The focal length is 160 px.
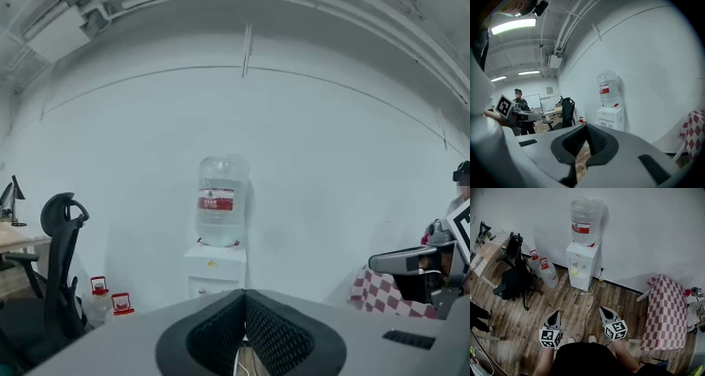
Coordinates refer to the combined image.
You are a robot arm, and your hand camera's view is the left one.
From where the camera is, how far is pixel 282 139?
91.8 cm

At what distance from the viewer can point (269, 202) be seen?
0.883 meters

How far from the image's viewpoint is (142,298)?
82.4cm

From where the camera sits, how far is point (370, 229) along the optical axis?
0.844m

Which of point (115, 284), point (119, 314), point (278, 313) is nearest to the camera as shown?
point (278, 313)

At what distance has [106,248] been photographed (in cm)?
86.5

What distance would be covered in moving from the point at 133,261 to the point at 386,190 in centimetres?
184.3

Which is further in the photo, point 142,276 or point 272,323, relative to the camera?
point 142,276

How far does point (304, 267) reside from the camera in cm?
83.6

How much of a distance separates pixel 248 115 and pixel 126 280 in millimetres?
1355

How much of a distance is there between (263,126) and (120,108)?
3.343 feet

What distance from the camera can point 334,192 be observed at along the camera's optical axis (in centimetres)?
87.7

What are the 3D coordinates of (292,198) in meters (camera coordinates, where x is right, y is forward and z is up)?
(0.339, 0.881, -0.058)

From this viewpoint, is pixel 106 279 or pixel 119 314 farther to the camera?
pixel 106 279

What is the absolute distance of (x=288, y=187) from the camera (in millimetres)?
888

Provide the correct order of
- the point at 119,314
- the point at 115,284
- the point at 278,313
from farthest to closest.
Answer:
1. the point at 115,284
2. the point at 119,314
3. the point at 278,313

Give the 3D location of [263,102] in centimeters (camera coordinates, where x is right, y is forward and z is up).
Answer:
(17.6, 94.5, 54.4)

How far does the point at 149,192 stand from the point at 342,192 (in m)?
1.203

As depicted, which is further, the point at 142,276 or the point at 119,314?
the point at 142,276

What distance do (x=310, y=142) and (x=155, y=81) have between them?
3.720 feet

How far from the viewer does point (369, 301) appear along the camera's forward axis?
625mm

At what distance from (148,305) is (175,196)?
2.598ft

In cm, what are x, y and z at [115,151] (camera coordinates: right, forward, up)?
(-80.8, 93.2, 27.5)
